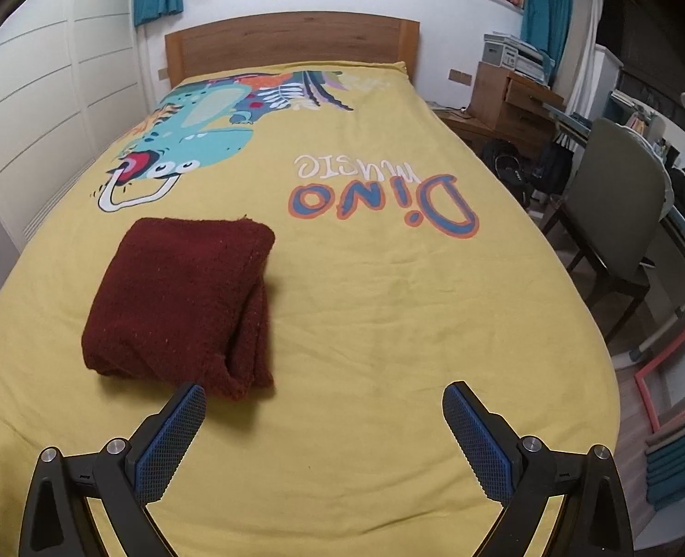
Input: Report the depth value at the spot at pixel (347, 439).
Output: 26.1 centimetres
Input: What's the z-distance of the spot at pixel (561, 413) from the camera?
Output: 27.5 centimetres
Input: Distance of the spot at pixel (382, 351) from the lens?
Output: 33.0 centimetres
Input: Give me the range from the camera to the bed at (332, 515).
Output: 20.5 centimetres
